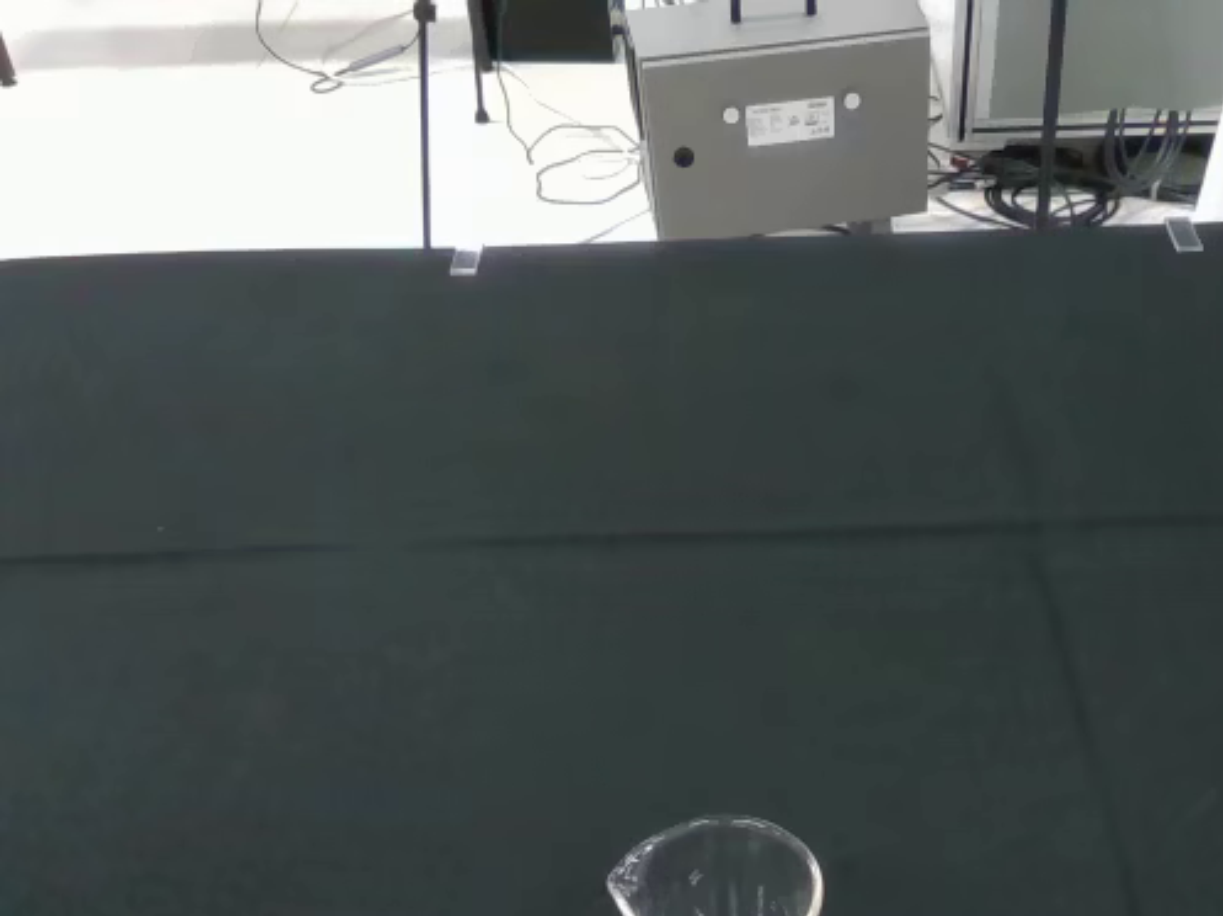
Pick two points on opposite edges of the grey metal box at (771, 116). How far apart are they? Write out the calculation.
True span: about 38.6 cm
Edge pixels: (640, 124), (925, 107)
Span in pixels = sqrt((925 - 640)^2 + (124 - 107)^2) = 286 px
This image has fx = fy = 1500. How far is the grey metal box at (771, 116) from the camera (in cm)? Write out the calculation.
Depth = focal length * true span / span in pixels = 1500 * 38.6 / 286 = 202.4 cm
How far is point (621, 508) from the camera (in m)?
0.817
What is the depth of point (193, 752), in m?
0.681
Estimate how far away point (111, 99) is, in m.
2.779
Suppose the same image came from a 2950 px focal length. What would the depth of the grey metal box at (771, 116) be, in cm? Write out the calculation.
Depth = focal length * true span / span in pixels = 2950 * 38.6 / 286 = 398.1 cm
